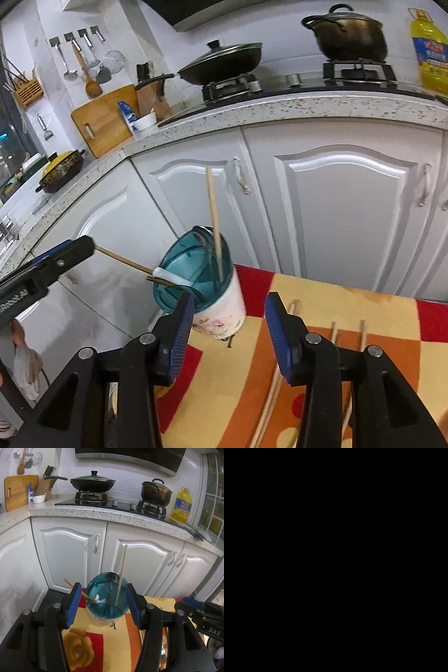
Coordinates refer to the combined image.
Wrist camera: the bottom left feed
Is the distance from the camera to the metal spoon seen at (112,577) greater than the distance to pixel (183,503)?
no
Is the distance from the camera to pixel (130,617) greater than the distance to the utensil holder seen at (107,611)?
yes
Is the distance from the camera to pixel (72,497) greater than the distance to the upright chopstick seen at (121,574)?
yes
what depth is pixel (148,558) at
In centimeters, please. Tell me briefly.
The estimated depth of pixel (148,558) from the camera is 57.5cm.
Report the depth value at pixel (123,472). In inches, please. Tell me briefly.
In camera coordinates, pixel (123,472) has a depth of 28.3in.
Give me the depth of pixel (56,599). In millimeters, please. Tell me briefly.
In this image, the depth of pixel (56,599) is roughly 801mm.
